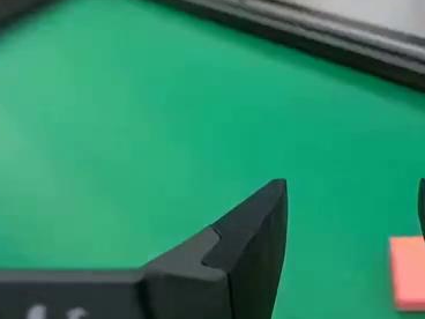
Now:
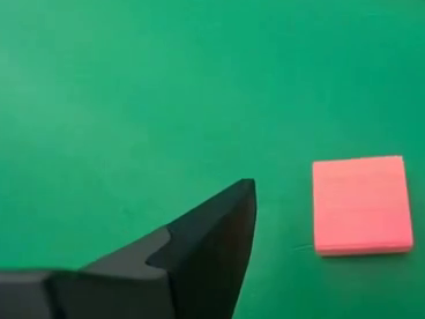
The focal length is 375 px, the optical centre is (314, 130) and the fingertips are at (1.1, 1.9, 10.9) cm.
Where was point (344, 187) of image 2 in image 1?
[411, 256]
